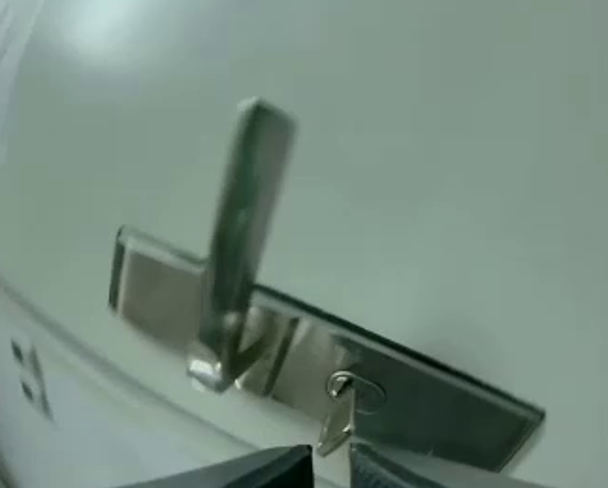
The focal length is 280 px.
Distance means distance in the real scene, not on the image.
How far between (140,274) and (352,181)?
6.45 inches

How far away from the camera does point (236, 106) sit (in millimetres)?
178

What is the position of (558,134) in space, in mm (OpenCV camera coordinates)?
(144, -72, 132)

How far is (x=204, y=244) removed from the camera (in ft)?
0.620

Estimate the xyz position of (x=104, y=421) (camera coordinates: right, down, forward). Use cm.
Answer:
(-31.5, 25.3, 33.4)

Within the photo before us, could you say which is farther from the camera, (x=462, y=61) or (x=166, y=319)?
(x=166, y=319)

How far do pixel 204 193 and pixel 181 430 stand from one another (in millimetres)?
259

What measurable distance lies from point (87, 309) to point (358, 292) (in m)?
0.241

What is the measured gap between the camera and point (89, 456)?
0.393 m

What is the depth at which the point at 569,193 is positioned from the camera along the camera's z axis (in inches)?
5.21

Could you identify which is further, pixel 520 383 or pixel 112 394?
pixel 112 394

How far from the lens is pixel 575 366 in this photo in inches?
5.19

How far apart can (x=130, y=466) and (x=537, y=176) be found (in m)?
0.626

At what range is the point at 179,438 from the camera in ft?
0.870

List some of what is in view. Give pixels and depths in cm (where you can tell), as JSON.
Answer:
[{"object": "lever handle", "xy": [247, 230]}, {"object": "key", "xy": [339, 411]}, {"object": "door", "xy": [528, 117], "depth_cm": 13.7}]

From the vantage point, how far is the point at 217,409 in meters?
0.196

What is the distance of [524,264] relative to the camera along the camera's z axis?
5.59 inches
